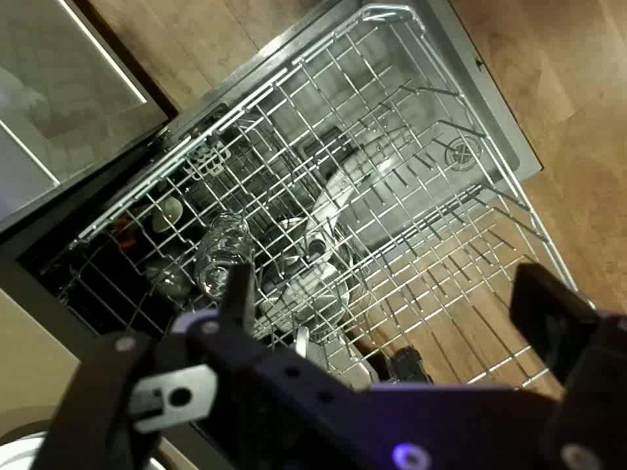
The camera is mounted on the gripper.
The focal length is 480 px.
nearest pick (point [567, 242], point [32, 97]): point [32, 97]
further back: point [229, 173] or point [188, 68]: point [188, 68]
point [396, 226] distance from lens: 119 centimetres
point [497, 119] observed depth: 108 centimetres
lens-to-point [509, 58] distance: 124 centimetres
